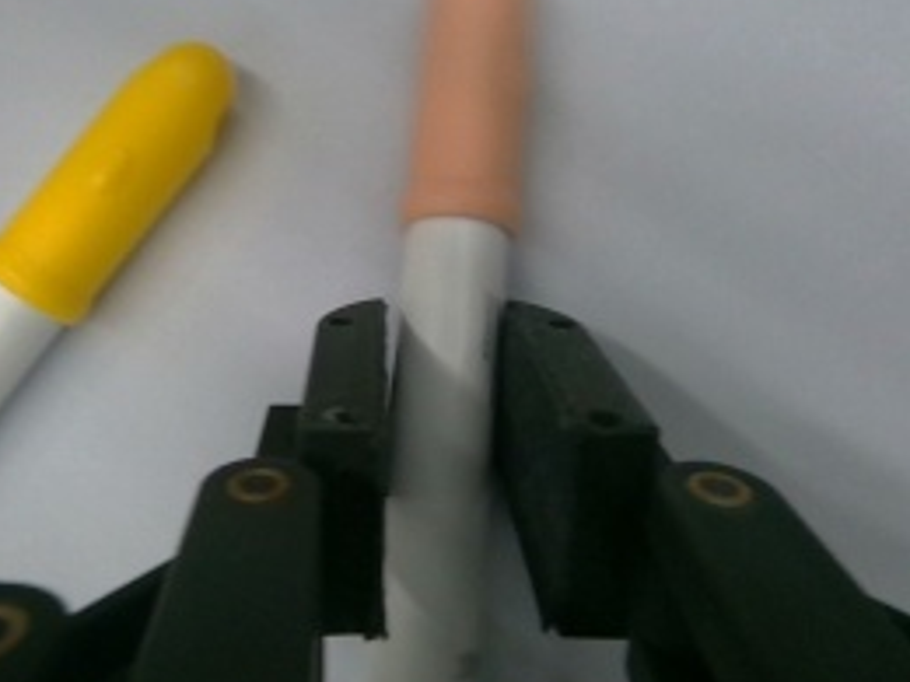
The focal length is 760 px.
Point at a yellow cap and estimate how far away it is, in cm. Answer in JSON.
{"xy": [117, 176], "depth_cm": 11.2}
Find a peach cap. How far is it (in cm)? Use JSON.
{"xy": [467, 78], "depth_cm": 11.6}
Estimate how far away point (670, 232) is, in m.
0.116
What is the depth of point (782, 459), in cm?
10.7
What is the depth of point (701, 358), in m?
0.111
